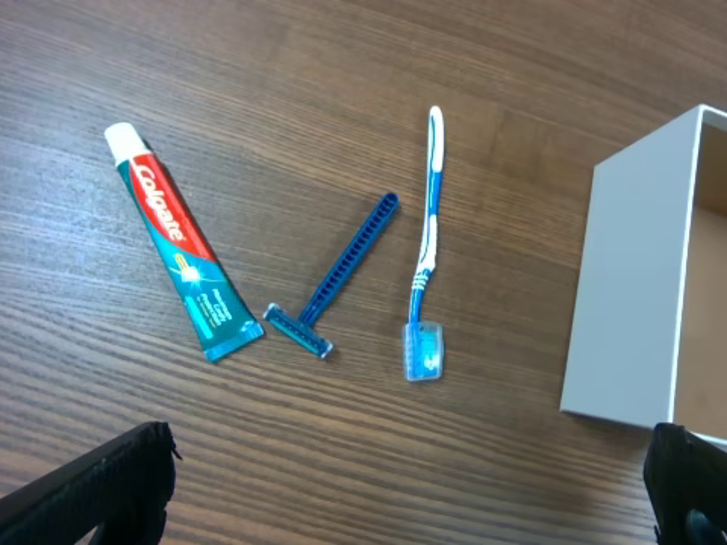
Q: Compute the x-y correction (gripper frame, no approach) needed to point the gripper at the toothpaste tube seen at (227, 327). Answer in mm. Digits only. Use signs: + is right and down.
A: [-106, 81]
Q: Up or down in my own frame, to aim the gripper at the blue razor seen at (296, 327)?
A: down
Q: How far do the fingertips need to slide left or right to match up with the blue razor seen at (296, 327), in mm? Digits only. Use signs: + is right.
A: -69
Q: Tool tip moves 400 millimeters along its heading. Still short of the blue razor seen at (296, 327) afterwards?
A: no
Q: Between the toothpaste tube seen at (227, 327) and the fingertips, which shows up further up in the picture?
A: the toothpaste tube seen at (227, 327)
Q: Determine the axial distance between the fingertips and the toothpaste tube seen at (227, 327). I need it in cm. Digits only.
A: 17.1
